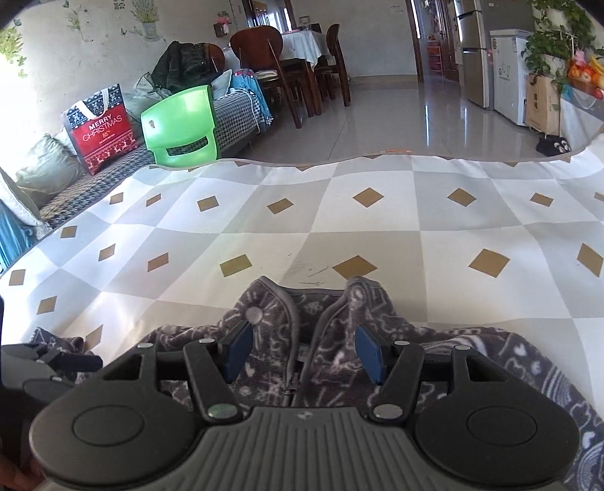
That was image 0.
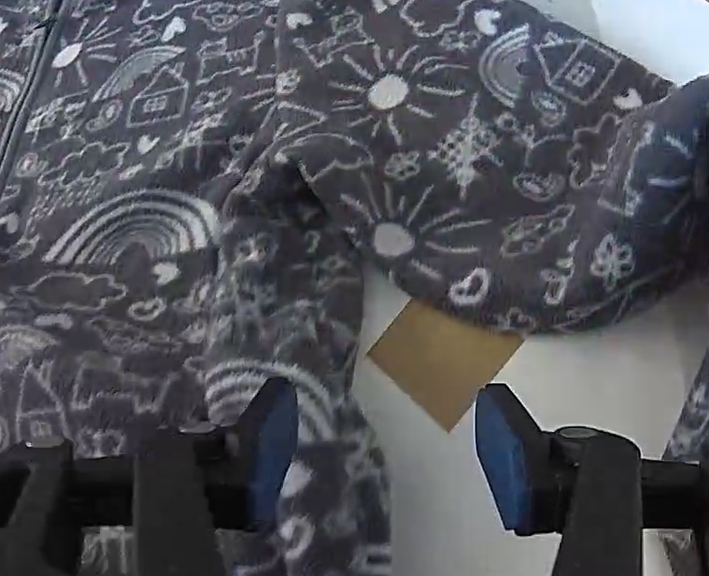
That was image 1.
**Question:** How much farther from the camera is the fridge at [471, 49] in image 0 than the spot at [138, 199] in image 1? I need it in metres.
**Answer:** 1.354m

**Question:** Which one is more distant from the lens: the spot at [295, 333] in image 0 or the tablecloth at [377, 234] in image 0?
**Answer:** the tablecloth at [377, 234] in image 0

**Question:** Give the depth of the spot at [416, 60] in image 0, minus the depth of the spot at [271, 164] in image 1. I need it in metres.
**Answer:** 2.910m

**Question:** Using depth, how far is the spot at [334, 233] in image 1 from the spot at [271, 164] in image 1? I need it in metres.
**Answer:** approx. 0.035m

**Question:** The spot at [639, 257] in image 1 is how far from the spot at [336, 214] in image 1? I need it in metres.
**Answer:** approx. 0.109m

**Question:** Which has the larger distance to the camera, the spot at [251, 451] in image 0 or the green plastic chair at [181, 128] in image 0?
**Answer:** the green plastic chair at [181, 128] in image 0

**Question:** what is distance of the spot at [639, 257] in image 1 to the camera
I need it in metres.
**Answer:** approx. 0.214m

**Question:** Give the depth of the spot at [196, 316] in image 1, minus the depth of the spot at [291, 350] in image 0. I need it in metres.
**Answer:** 0.034m

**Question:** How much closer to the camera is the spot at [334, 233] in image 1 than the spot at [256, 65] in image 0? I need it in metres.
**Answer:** 1.372m

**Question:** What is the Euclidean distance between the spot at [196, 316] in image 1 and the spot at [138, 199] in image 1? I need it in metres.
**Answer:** approx. 0.069m

